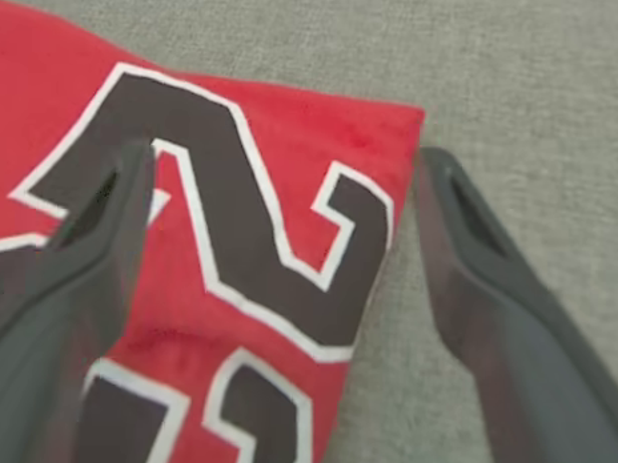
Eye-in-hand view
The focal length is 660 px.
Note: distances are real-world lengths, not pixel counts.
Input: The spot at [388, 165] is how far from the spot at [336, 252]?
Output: 2.8 cm
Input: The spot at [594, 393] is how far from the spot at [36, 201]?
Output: 10.3 cm
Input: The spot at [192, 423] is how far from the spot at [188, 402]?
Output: 0.3 cm
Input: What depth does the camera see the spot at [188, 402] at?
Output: 11.2 cm
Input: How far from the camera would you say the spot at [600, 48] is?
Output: 18.4 cm
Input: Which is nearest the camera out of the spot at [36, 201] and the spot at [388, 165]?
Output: the spot at [36, 201]
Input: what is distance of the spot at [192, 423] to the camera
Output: 11.1 cm
